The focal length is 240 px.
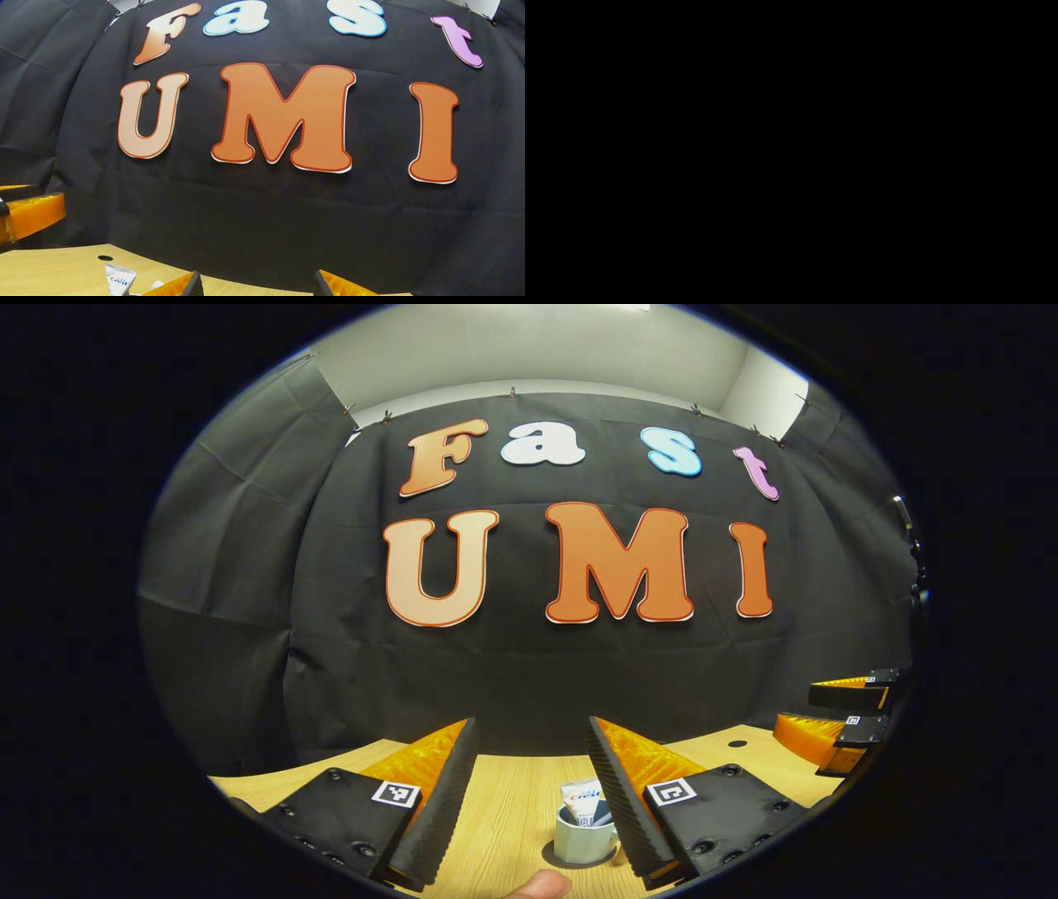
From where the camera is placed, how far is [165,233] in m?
0.591

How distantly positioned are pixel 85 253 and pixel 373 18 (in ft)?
4.058

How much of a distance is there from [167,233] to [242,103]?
0.464 m

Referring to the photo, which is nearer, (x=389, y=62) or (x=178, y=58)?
(x=389, y=62)

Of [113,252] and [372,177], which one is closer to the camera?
[372,177]

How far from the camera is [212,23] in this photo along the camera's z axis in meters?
0.659

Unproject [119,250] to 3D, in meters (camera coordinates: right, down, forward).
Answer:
(-0.552, 0.420, 0.672)

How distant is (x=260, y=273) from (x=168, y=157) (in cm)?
43.5

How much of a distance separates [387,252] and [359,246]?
7.1 centimetres

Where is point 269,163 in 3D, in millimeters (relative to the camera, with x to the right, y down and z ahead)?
(16, 38, 513)

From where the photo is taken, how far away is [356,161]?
460mm

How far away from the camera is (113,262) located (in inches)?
21.02

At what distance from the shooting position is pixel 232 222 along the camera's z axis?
52.1 cm

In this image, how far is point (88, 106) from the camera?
81.7 centimetres

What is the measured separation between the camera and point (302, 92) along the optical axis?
0.519 meters

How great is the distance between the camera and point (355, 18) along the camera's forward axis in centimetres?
51.5

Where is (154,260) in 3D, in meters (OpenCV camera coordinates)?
(-0.355, 0.403, 0.604)

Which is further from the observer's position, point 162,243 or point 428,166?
point 162,243

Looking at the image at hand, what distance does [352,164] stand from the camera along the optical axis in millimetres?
462

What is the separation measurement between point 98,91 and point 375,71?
1105mm

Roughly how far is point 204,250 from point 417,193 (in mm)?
551
